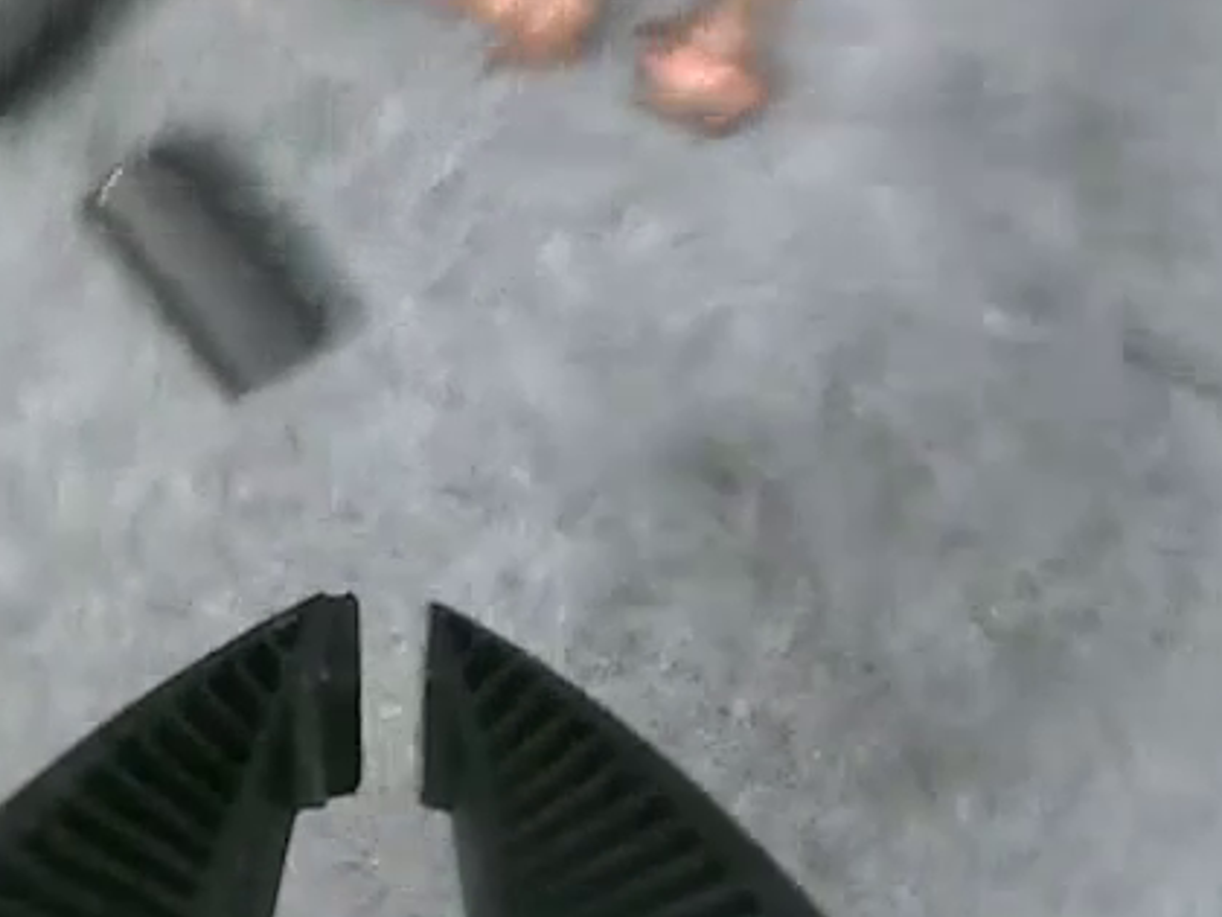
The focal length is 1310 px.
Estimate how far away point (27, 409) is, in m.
0.190
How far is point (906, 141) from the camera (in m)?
0.202
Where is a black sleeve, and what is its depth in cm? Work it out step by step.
Position in the image: (216, 263)
Edges: (134, 154), (299, 361)
Size in pixels = √((299 − 134)² + (361 − 154)²) = 265 px
Physical size ≈ 3.7 cm
Depth = focal length × physical size / size in pixels = 1310 × 3.7 / 265 = 18.3 cm
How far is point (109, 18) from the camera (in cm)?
17.9
